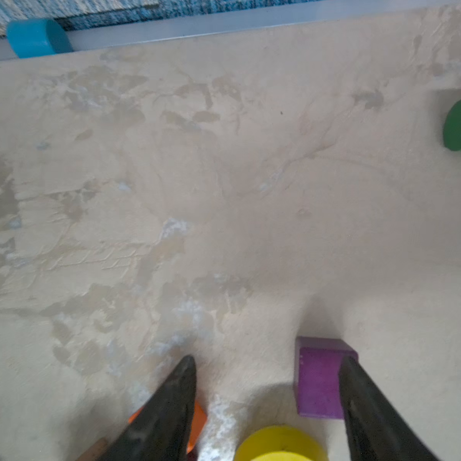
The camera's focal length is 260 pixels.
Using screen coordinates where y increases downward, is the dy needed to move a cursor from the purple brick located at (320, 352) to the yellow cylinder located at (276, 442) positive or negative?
Positive
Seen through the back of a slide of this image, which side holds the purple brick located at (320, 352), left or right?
Left
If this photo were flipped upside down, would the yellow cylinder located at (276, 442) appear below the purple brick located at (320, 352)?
No
